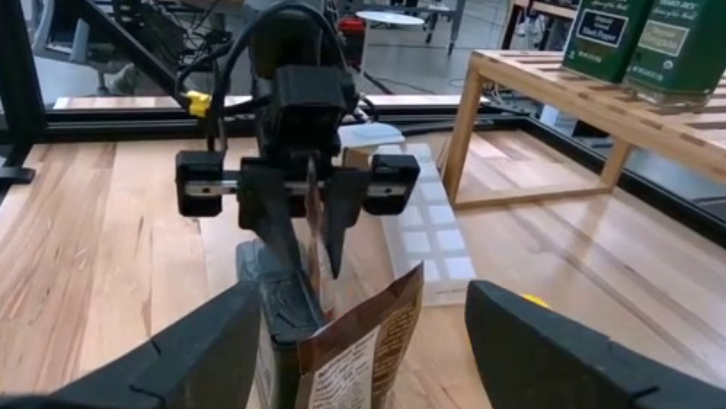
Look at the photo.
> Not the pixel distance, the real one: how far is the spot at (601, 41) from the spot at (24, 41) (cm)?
57.8
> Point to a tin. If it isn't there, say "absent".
(284, 364)
